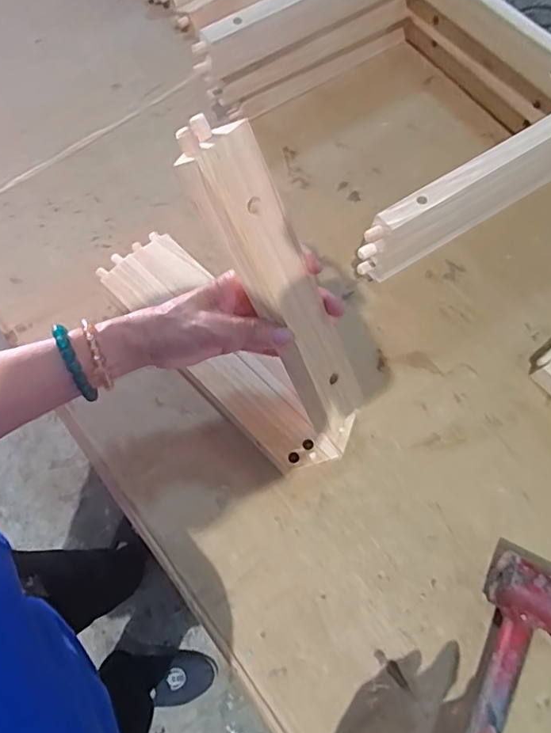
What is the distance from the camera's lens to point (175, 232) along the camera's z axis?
56.4 cm

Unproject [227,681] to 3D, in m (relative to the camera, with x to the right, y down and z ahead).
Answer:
(-0.102, 0.658, 1.069)

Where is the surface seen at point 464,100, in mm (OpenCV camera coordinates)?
(231, -327, 662)

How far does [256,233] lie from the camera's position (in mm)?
333

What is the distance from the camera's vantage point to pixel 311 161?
0.613 metres

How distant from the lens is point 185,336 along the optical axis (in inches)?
14.35

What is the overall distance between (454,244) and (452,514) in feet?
0.932

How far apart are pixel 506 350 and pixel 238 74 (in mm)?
395

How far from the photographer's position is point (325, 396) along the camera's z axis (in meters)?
0.420

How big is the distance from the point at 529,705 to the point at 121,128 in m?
0.693

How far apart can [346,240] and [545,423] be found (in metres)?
0.267

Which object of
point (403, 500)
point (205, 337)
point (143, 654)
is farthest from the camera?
point (143, 654)

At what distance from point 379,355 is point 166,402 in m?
0.214

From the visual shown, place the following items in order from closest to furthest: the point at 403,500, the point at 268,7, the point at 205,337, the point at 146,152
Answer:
the point at 205,337 → the point at 403,500 → the point at 268,7 → the point at 146,152

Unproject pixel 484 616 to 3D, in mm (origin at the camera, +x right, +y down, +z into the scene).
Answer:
(170, 205, 435)

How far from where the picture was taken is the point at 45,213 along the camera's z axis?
559 mm

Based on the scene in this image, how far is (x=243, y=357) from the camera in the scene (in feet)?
1.587

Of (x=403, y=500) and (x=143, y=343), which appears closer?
(x=143, y=343)

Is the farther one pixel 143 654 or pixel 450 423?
pixel 143 654

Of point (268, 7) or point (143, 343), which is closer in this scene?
point (143, 343)

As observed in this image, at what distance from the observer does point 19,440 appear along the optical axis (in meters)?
1.242

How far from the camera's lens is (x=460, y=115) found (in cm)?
65.0

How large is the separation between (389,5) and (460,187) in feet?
1.054
